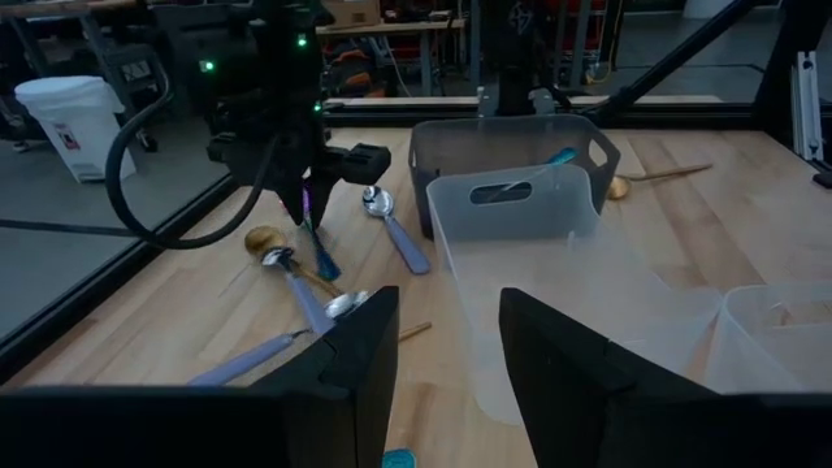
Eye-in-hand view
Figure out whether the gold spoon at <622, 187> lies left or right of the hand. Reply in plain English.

Right, judging by the image.

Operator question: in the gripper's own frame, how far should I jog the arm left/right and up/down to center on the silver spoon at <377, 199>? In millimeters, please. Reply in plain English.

Go 59 millimetres to the left and 68 millimetres down.

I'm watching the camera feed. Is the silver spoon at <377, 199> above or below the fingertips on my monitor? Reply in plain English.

The silver spoon at <377, 199> appears above the fingertips in the picture.

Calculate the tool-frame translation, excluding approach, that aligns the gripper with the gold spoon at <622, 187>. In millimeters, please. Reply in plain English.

The in-plane displacement from the gripper axis to the gold spoon at <622, 187> amounts to 222 millimetres to the right and 55 millimetres down.

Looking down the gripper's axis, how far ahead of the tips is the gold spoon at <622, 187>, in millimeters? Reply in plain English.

The gold spoon at <622, 187>: 376 millimetres.

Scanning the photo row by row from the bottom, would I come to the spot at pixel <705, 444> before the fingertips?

Yes.

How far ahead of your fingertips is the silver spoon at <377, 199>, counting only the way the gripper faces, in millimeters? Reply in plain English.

The silver spoon at <377, 199>: 372 millimetres.

